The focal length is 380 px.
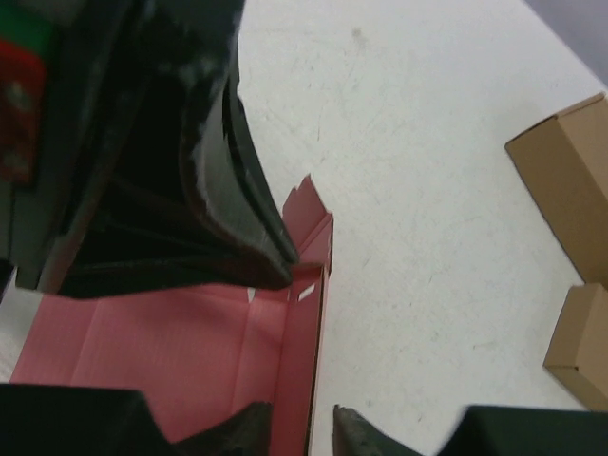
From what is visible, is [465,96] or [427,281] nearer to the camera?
[427,281]

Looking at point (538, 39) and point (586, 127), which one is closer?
point (586, 127)

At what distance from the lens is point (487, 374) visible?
26.4 centimetres

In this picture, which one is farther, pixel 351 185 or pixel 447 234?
pixel 447 234

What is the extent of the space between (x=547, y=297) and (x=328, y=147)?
222 mm

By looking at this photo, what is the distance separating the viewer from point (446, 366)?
253 millimetres

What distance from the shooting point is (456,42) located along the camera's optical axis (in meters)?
0.346

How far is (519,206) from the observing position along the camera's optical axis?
1.047 feet

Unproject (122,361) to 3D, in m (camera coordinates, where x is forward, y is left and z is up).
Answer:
(0.179, 0.087, -0.065)

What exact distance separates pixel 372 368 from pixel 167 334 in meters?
0.124

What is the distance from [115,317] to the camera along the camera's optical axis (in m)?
0.183

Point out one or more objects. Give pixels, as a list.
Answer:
- raised side wall (302, 361)

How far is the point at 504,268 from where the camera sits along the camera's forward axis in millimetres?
295

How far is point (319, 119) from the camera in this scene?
0.854ft

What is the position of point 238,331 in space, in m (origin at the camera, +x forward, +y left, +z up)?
(0.206, 0.035, -0.057)

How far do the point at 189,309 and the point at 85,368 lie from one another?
5.4cm

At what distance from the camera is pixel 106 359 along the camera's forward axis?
177mm

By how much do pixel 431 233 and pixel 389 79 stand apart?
0.413ft
